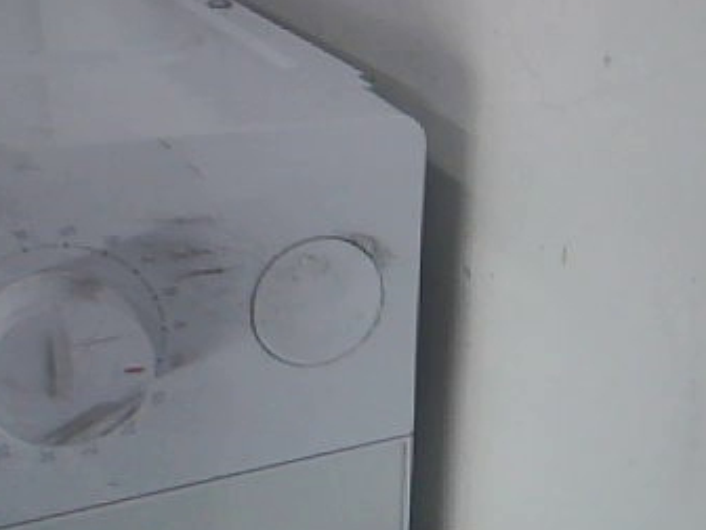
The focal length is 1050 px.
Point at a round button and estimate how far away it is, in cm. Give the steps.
Pixel: (318, 293)
Endpoints: (253, 301), (381, 301)
Apparent size = 381 - 253 = 128 px
Physical size ≈ 3.4 cm
Distance = focal length × physical size / apparent size = 1050 × 3.4 / 128 = 27.9 cm
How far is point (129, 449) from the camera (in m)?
0.26
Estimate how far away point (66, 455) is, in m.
0.25
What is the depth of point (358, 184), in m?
0.26
